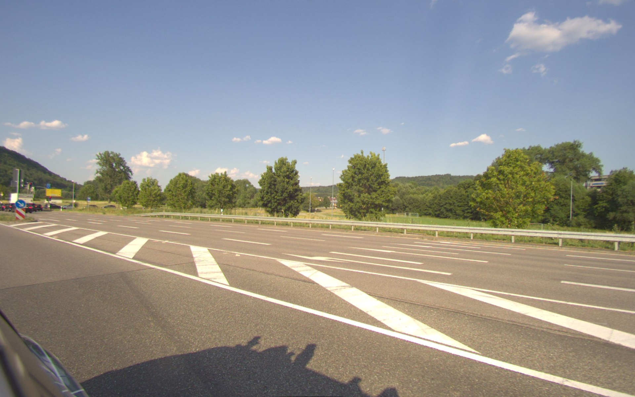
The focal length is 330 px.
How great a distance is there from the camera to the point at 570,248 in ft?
46.7

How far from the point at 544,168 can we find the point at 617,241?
10.7 meters

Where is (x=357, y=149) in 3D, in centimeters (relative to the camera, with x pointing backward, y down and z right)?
(-4048, -570, 552)

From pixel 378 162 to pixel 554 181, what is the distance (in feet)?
52.4

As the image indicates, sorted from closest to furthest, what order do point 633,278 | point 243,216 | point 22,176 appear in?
point 633,278 < point 22,176 < point 243,216

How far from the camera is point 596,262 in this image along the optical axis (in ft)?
31.8

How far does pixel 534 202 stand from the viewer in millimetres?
27334

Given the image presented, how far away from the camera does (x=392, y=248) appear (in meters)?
11.3

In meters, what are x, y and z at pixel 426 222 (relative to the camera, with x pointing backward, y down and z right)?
(-20.08, 1.51, 6.94)

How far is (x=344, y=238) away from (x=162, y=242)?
7607 millimetres

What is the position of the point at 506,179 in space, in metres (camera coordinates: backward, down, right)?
(-28.45, -1.48, 16.75)

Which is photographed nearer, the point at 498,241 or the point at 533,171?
the point at 498,241

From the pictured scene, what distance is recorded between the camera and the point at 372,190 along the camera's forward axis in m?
36.5

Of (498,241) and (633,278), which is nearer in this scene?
(633,278)

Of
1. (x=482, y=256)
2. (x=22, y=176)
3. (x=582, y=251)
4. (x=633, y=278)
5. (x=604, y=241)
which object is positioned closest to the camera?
(x=633, y=278)

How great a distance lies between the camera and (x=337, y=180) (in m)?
40.9

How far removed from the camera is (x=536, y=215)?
2862cm

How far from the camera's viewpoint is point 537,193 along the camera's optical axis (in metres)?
26.9

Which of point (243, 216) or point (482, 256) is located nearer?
point (482, 256)

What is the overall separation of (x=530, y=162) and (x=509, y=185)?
3043mm

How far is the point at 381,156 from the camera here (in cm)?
3739

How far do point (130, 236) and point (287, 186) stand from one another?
113ft

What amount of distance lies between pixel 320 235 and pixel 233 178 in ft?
153
